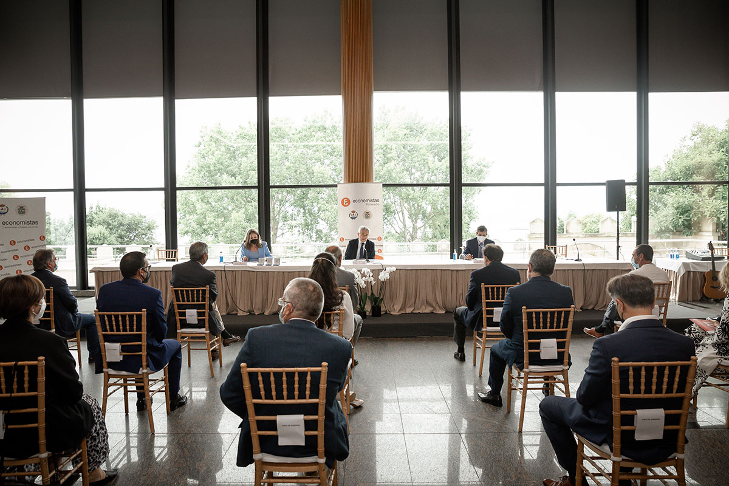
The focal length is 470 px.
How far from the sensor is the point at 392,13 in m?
9.42

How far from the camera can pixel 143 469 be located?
2.91m

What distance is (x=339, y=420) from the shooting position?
2.27m

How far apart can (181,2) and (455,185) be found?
662 cm

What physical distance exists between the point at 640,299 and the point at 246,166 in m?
8.45

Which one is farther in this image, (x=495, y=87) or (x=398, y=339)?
(x=495, y=87)

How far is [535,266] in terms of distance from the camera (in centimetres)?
371

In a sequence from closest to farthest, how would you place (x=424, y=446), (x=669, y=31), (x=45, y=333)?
1. (x=45, y=333)
2. (x=424, y=446)
3. (x=669, y=31)

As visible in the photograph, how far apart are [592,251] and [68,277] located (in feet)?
34.9

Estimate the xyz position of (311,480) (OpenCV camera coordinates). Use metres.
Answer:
(-0.25, 1.13, 2.24)

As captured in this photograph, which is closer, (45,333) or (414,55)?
(45,333)

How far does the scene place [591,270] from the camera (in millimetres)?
7109

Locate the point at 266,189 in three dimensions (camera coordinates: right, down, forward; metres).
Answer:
(-1.97, -1.09, 9.55)

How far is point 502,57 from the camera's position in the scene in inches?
371

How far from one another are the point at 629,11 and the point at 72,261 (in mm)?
12242

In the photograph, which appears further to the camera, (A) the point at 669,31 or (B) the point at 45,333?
(A) the point at 669,31

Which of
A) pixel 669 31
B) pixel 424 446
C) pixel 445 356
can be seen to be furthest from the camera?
pixel 669 31

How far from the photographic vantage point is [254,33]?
9484 millimetres

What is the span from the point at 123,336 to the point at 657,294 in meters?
4.80

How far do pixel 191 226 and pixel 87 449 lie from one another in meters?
7.43

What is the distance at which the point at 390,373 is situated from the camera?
15.7ft

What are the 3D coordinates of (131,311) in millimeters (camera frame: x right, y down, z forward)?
(-1760, 516, 3576)

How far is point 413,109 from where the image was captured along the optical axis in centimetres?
950
